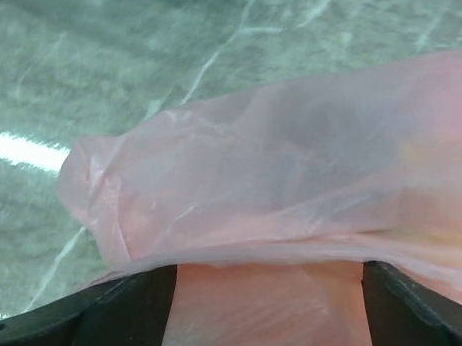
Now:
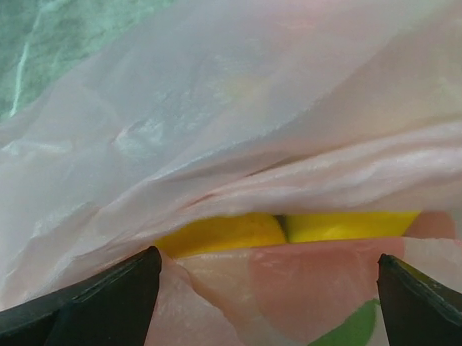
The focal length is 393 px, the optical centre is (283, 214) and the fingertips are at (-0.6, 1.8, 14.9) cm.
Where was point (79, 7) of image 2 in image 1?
[267, 41]
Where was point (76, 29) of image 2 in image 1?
[259, 57]
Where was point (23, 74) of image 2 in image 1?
[204, 74]
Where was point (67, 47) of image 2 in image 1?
[246, 67]
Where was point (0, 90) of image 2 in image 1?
[181, 79]
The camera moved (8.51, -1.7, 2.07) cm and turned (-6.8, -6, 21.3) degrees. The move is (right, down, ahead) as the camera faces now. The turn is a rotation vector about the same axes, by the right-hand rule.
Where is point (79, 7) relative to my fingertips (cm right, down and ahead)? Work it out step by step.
Match in image 1: (267, 41)
Lens distortion: small
With the camera's turn undone = (267, 41) rotated by (6.8, 6, -21.3) degrees = (234, -4)
Shift in x = 234 - 79 = 155 px
Pixels from centre = 234 - 283 = -49 px
Depth = (focal length * move right - pixels from centre * move ahead) / shift = (393 * 8.51 - (-49) * 2.07) / 155 = (3344.43 - (-101.43)) / 155 = 3445.86 / 155 = 22.2 cm
Right of the camera: about -11.7 cm
Down from the camera: about -11.9 cm
From the fingertips = (right, down, depth) - fingertips = (-11.7, -11.9, 22.2) - (-0.6, 1.8, 14.9) = (-11.1, -13.7, 7.3) cm
If I closed now, would that point be between the fingertips? no
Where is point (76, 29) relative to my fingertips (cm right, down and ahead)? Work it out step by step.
Match in image 1: (259, 57)
Lens distortion: small
With the camera's turn undone = (259, 57) rotated by (6.8, 6, -21.3) degrees = (232, 16)
Shift in x = 232 - 76 = 156 px
Pixels from centre = 232 - 283 = -51 px
Depth = (focal length * move right - pixels from centre * move ahead) / shift = (393 * 8.51 - (-51) * 2.07) / 156 = (3344.43 - (-105.57)) / 156 = 3450 / 156 = 22.1 cm
Right of the camera: about -11.8 cm
Down from the camera: about -10.6 cm
From the fingertips = (right, down, depth) - fingertips = (-11.8, -10.6, 22.1) - (-0.6, 1.8, 14.9) = (-11.2, -12.4, 7.2) cm
If I closed now, would that point be between the fingertips? no
